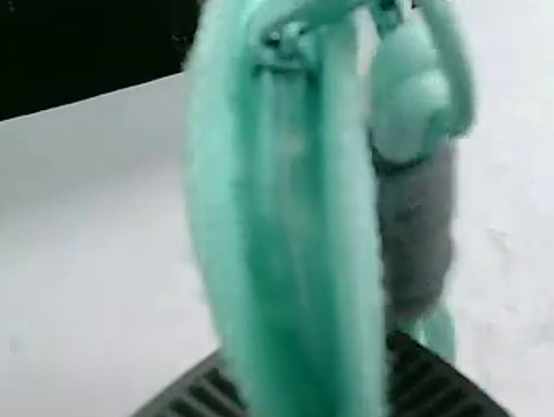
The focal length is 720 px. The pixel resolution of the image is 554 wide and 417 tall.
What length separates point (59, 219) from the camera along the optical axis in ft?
1.321

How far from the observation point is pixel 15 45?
578mm

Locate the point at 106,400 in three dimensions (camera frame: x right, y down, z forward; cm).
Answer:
(-6.9, 7.8, 31.1)

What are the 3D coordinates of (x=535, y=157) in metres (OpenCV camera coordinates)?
(0.142, -0.028, 0.384)

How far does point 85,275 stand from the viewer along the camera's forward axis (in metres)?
0.368

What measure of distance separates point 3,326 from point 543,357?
24.2 centimetres

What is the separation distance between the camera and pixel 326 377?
0.312ft

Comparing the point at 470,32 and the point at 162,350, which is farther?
the point at 470,32

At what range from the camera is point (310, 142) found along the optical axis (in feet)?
0.297

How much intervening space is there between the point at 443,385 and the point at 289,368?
28mm

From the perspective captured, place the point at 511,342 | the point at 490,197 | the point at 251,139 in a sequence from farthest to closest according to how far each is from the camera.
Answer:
the point at 490,197, the point at 511,342, the point at 251,139

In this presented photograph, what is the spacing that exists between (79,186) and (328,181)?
1.156ft

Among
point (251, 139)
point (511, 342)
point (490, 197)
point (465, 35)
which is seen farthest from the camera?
point (465, 35)

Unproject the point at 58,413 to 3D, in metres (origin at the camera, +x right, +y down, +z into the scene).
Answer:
(-0.088, 0.083, 0.310)

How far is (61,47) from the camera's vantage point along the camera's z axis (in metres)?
0.580

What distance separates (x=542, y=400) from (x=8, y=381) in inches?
8.76

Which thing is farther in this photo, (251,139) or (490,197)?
(490,197)

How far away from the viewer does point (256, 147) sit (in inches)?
3.52

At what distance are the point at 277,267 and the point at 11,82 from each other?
1.843ft

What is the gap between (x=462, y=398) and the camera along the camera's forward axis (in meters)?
0.104

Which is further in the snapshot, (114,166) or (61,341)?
(114,166)

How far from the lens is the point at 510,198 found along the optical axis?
1.189 ft

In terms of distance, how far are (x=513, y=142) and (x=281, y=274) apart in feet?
1.100
